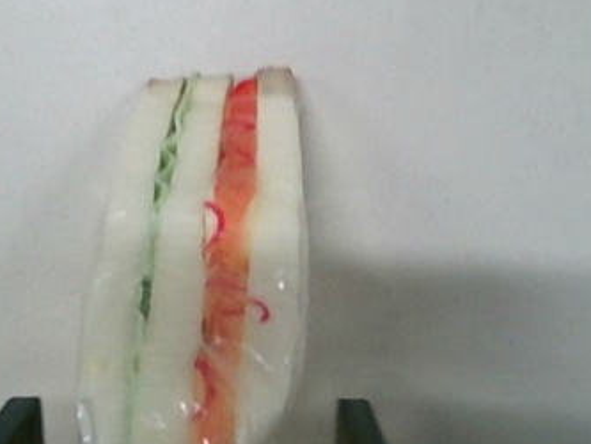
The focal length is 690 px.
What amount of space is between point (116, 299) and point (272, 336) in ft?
0.118

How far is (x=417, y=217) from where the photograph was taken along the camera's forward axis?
0.224 meters

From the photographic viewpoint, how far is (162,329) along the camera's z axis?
0.148 metres

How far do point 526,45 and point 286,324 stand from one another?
0.126 meters

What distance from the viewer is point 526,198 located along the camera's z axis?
224mm

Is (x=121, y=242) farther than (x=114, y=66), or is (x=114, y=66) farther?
(x=114, y=66)

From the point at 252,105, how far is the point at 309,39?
0.112 feet

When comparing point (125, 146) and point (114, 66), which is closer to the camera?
point (125, 146)

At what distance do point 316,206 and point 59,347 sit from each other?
0.097 metres

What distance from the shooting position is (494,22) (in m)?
0.218

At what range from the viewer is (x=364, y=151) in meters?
0.221

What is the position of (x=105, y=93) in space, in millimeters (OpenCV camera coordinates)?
(-61, -41, 216)

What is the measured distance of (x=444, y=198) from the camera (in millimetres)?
223

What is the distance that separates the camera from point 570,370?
231 mm

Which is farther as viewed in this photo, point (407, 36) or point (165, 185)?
point (407, 36)

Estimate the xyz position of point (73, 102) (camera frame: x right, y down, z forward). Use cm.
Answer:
(-7.1, -3.9, 21.6)

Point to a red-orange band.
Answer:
[224, 354]

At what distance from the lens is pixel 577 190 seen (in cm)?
22.5
